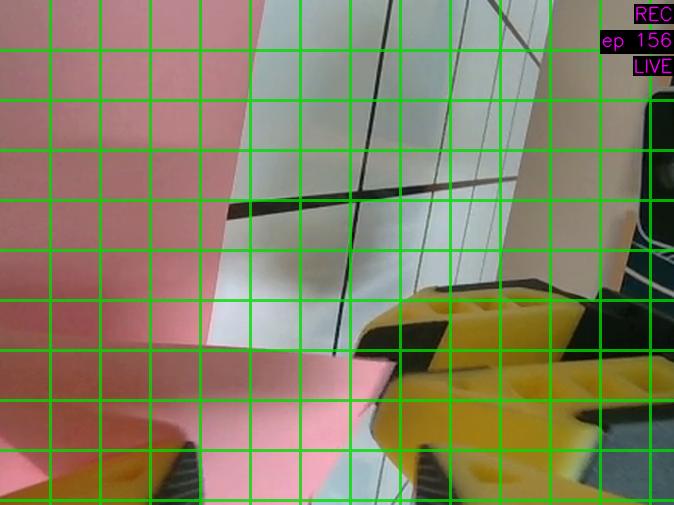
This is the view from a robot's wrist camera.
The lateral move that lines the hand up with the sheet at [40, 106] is four centimetres to the left.
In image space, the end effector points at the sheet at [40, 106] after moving up.
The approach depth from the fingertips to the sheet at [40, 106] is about two centimetres.
